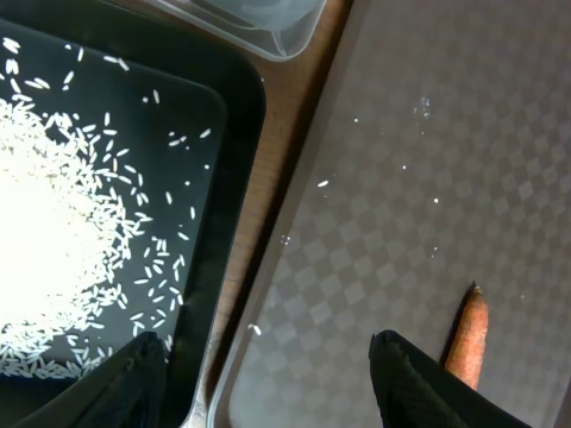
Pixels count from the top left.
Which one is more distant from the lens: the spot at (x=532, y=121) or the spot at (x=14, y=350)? The spot at (x=532, y=121)
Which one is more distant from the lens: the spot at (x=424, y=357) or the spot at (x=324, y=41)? The spot at (x=324, y=41)
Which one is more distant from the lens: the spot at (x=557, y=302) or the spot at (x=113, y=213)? The spot at (x=557, y=302)
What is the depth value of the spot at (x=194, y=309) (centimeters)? 20.2 centimetres
